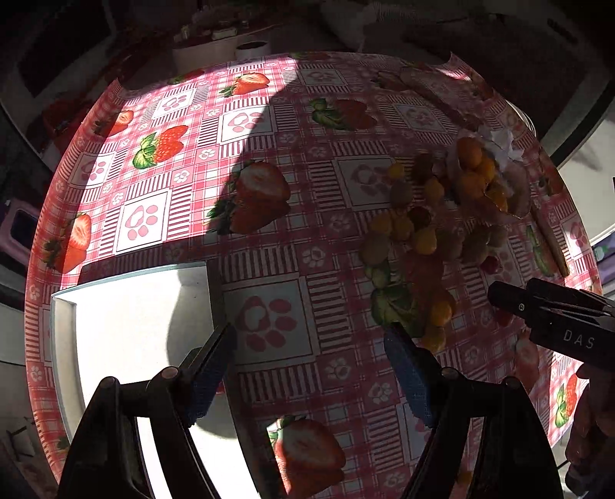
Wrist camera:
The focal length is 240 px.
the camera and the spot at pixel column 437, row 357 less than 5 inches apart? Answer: No
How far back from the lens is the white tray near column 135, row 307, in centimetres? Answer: Around 17.1 centimetres
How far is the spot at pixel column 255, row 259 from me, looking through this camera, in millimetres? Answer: Around 194 millimetres
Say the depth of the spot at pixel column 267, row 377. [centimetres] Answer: Around 16.3 centimetres
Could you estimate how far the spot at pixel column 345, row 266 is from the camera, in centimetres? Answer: Around 19.7 centimetres
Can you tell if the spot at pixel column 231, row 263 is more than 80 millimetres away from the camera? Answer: Yes
